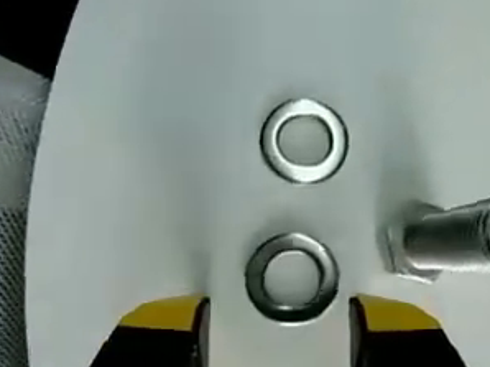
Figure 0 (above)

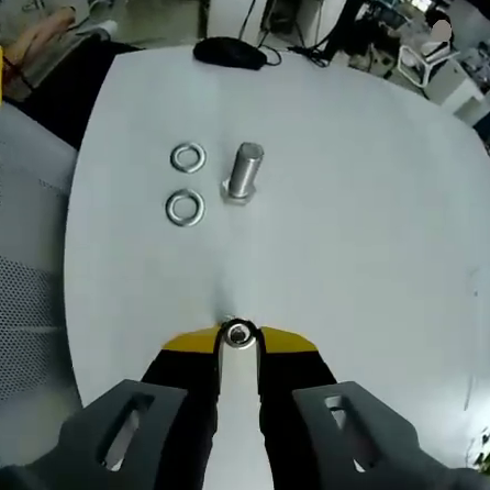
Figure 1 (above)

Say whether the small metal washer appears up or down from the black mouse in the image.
down
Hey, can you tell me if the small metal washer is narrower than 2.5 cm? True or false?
false
